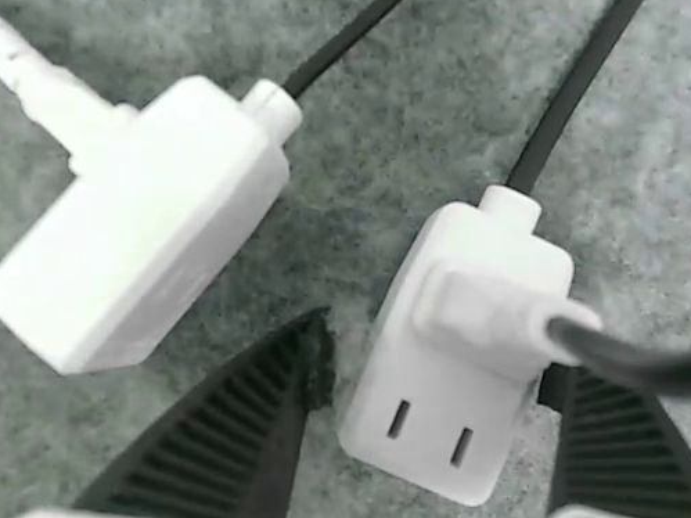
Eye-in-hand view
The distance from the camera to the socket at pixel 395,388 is 4.3 in.
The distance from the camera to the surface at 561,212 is 5.3 in.
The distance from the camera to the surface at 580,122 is 5.3 in.
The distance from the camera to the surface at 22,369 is 5.1 in.
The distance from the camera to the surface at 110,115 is 4.1 in.
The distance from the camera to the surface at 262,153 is 4.0 in.
